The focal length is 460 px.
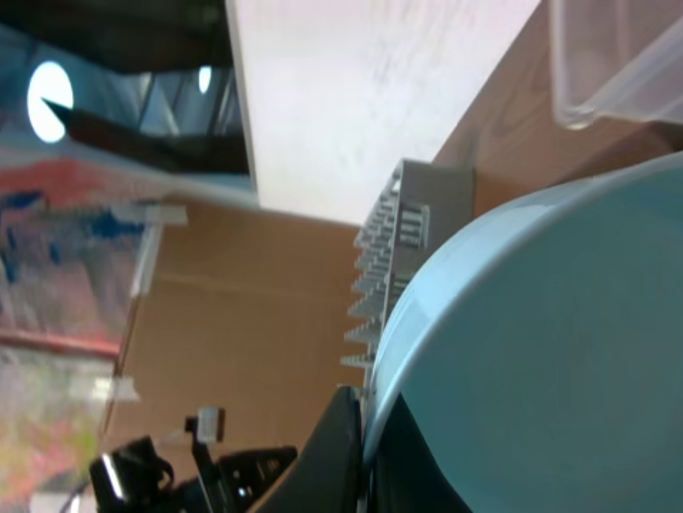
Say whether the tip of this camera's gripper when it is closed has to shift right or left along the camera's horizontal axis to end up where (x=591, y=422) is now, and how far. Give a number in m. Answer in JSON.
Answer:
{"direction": "right", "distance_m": 0.073}

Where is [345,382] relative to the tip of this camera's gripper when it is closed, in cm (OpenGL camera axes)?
(0.6, -27.1, -102.8)

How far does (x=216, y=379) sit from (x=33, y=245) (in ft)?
1.87

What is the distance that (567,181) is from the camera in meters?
0.38

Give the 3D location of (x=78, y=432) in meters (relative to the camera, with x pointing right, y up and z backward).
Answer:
(-0.600, -0.403, -1.078)

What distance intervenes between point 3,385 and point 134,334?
11.70 inches

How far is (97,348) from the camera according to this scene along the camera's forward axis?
1128 millimetres

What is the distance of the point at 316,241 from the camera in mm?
1243

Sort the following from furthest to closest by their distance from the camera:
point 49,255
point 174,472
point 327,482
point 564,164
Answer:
1. point 49,255
2. point 174,472
3. point 564,164
4. point 327,482

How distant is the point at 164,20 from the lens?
88.9cm

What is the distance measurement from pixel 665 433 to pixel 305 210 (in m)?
1.12

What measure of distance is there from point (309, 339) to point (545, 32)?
867mm

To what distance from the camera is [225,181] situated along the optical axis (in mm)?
1273

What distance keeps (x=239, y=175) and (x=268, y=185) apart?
20.4 centimetres

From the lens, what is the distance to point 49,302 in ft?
3.75

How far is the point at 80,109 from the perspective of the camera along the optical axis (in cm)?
126.8

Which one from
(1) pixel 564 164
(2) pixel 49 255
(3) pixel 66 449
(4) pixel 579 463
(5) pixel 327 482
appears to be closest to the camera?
(5) pixel 327 482

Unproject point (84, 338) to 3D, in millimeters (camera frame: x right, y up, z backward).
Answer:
(-615, -197, -1131)

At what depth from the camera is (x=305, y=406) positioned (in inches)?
43.48

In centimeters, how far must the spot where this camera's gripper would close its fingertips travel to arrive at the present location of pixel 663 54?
16.1

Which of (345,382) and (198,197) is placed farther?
(198,197)

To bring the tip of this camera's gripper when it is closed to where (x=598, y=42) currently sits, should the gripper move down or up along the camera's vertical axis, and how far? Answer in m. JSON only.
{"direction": "up", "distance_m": 0.137}

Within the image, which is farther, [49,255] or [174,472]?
[49,255]

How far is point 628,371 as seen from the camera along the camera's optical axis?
0.444 ft

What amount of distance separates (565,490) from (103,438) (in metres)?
1.17

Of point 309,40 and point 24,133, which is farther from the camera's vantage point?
point 24,133

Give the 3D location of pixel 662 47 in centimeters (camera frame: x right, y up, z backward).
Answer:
(11.0, 7.1, -15.1)
